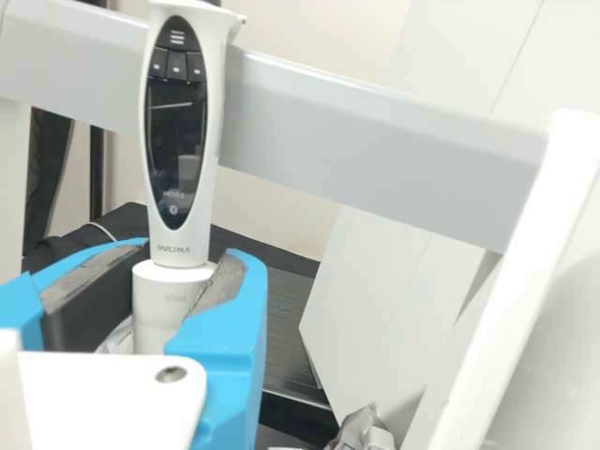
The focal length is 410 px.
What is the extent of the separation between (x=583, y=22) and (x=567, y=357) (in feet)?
0.60

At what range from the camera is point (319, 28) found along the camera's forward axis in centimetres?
93.4

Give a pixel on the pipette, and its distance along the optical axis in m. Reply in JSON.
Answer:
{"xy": [193, 235], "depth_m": 0.126}

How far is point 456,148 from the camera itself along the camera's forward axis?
0.540 feet

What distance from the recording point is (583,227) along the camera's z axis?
0.727 feet

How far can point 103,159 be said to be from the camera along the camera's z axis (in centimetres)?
129.4

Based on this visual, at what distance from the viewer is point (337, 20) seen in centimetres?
92.6

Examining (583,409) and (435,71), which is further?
(435,71)

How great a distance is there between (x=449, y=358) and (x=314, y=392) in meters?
0.36

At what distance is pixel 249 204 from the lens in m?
1.23

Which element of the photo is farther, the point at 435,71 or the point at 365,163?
the point at 435,71

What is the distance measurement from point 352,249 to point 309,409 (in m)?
0.21

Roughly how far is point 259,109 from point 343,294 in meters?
0.31

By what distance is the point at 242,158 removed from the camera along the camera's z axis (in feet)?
0.60

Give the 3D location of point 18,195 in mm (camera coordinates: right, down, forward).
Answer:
(-163, -17, 236)

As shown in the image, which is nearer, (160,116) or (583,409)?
(160,116)

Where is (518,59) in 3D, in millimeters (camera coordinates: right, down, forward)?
(137, -105, 263)

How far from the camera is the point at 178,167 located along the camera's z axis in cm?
12.1
